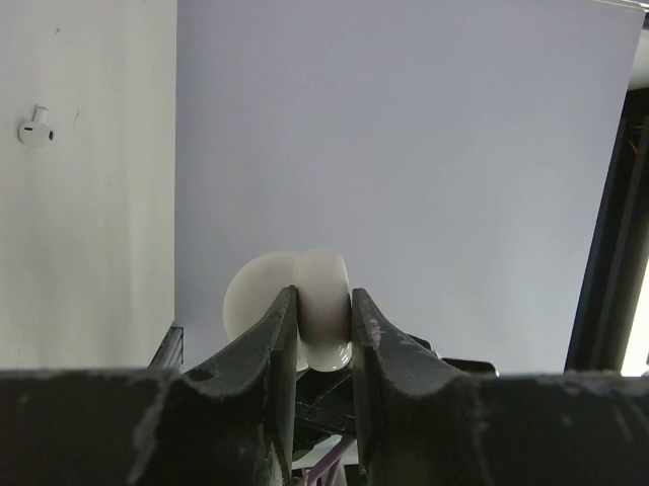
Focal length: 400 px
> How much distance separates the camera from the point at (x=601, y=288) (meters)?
Around 2.340 meters
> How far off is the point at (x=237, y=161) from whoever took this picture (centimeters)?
Around 72.7 centimeters
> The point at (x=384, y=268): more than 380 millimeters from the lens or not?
Yes
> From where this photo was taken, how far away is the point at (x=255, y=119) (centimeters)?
Around 71.6 centimeters
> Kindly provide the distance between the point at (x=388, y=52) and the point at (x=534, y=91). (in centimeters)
Around 31.8 centimeters
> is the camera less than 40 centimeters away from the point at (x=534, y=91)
No
